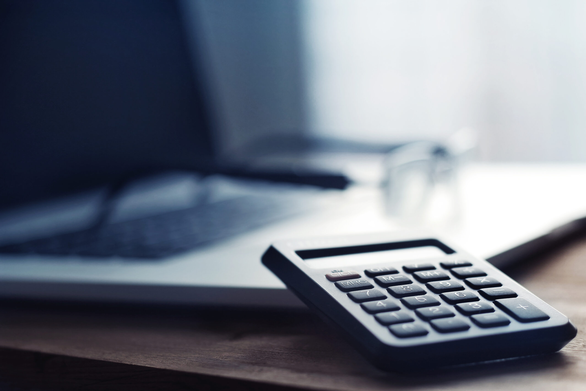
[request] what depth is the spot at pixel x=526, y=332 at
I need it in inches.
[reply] Maybe 9.4 in.
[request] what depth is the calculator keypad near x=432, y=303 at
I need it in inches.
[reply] Maybe 9.8 in.
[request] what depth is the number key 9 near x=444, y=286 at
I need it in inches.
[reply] Maybe 10.3 in.
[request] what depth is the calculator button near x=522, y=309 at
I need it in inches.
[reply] Maybe 9.7 in.
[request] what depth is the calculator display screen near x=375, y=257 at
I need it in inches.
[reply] Maybe 11.8 in.
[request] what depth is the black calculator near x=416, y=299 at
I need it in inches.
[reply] Maybe 9.9 in.
